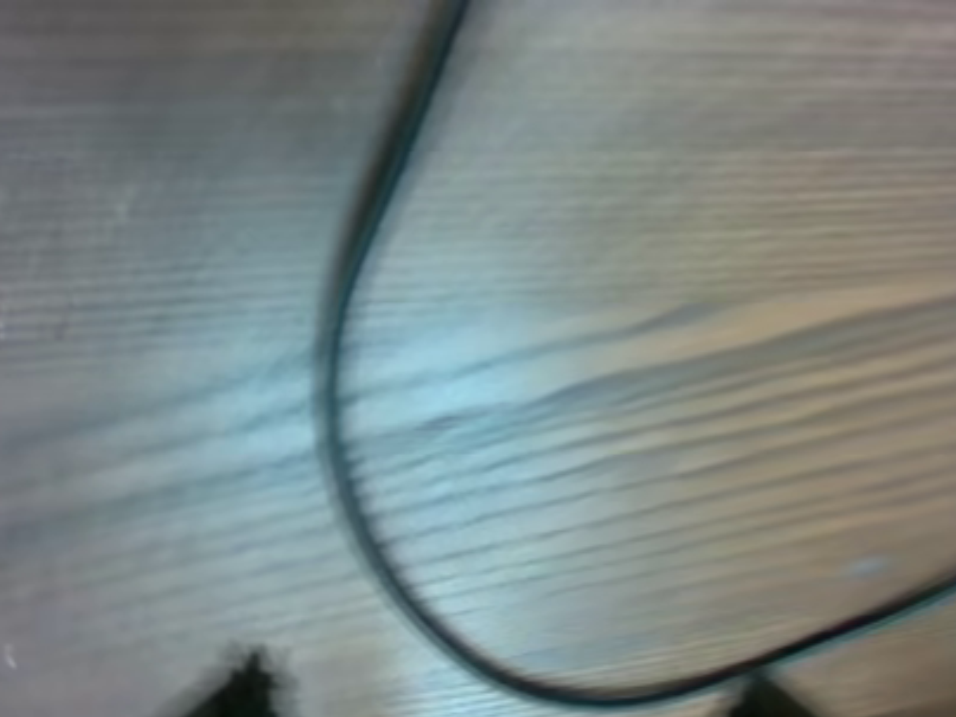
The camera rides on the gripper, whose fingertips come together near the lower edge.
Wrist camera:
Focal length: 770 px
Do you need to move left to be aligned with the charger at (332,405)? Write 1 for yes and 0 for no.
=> 1
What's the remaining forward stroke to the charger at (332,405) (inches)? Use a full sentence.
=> Only counting the approach direction, the charger at (332,405) is forward of the fingertip plane by 3.1 inches.
